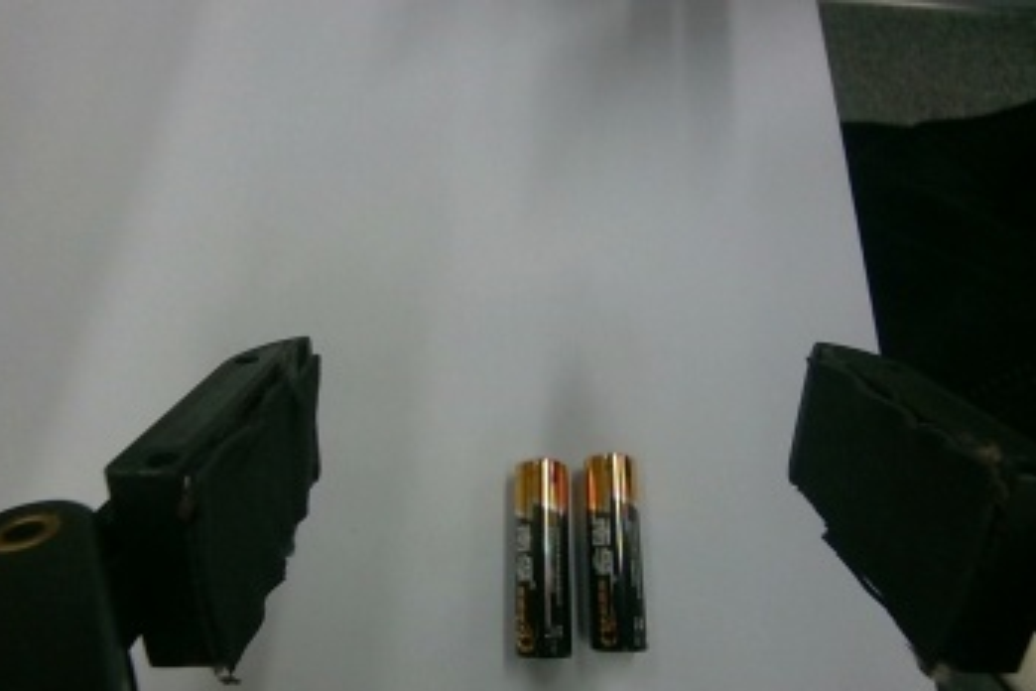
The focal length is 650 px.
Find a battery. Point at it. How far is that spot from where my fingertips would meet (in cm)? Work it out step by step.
Where the fingertips would meet: at (552, 401), depth ≈ 11.4 cm
Battery: at (543, 481), depth ≈ 17.3 cm
Forward = object depth − fingertip depth = 17.3 − 11.4 = 5.9 cm
Right of the fingertips ≈ 0.3 cm
Down from the fingertips ≈ 2.5 cm
Total distance = √(forward² + right² + down²) = √(5.9² + 0.3² + 2.5²) = 6.4 cm
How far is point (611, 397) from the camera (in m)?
0.194
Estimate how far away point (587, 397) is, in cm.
19.4
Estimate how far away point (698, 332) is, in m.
0.202
